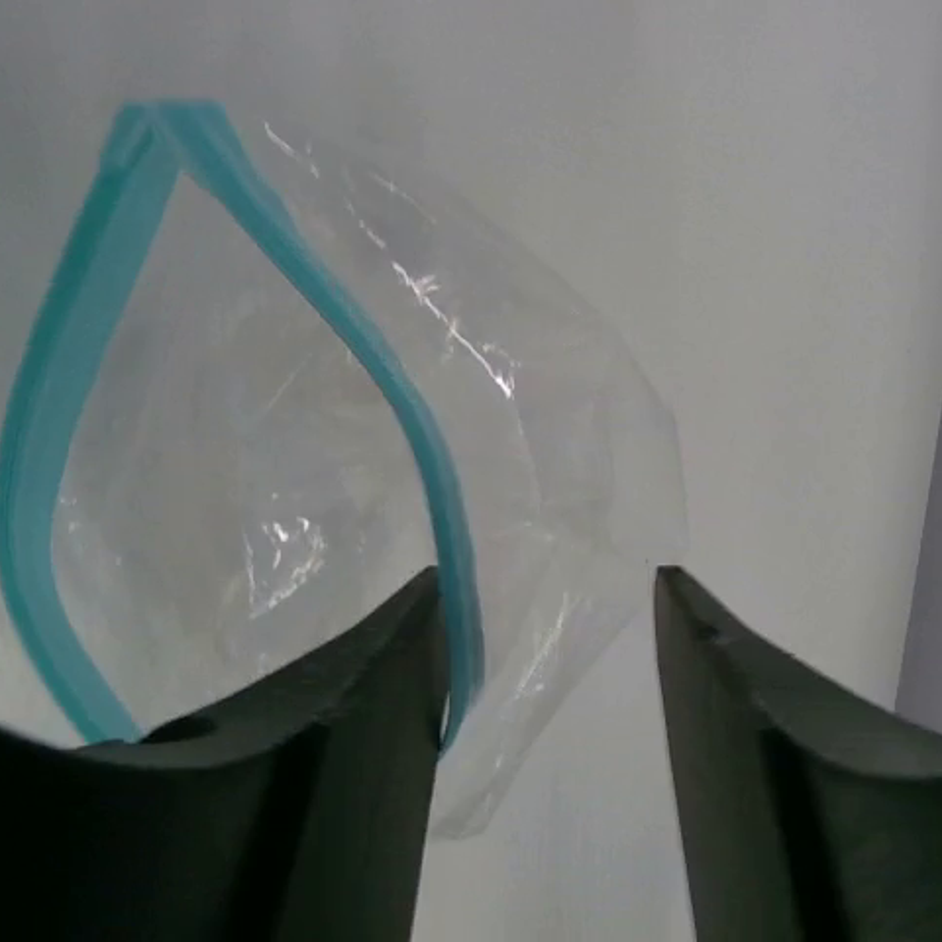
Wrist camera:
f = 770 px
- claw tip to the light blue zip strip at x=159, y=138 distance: 5.4 inches
